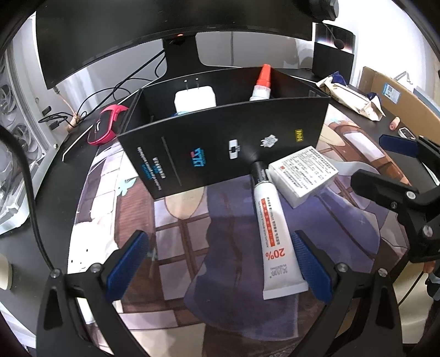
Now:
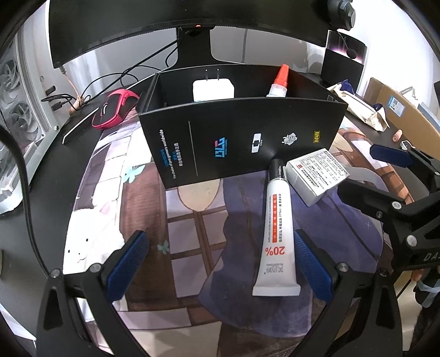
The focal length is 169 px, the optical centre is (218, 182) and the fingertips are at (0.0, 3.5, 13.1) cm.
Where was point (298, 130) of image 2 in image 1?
[278, 131]
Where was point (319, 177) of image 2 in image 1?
[303, 177]
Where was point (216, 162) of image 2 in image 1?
[197, 171]
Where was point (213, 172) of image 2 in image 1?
[196, 180]
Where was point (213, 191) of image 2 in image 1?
[197, 199]
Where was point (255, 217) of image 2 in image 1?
[237, 222]
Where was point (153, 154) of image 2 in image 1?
[137, 169]
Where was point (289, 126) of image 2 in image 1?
[269, 128]
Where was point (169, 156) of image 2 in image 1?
[151, 169]
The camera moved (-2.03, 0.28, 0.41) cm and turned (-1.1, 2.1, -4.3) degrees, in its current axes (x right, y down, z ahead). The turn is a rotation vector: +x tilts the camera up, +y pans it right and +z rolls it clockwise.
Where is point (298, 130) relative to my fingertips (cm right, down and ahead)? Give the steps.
Same point in image 1: (278, 131)
Lens distortion: too large to triangulate
Depth ≈ 12.5 cm
Right of the camera ≈ 6.7 cm
Down from the camera ≈ -4.4 cm
From the fingertips = (right, down, depth) - fingertips = (6.7, -4.4, 12.5) - (0.0, 3.5, 13.1) = (6.7, -7.9, -0.6) cm
Is that point where the fingertips would close? no
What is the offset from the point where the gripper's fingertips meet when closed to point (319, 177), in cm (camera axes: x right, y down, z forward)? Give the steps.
Same point in image 1: (303, 177)
Lens distortion: too large to triangulate
Depth ≈ 12.5 cm
Right of the camera ≈ 8.5 cm
Down from the camera ≈ -0.5 cm
From the fingertips = (right, down, depth) - fingertips = (8.5, -0.5, 12.5) - (0.0, 3.5, 13.1) = (8.5, -4.0, -0.6) cm
Is that point where the fingertips would close? no
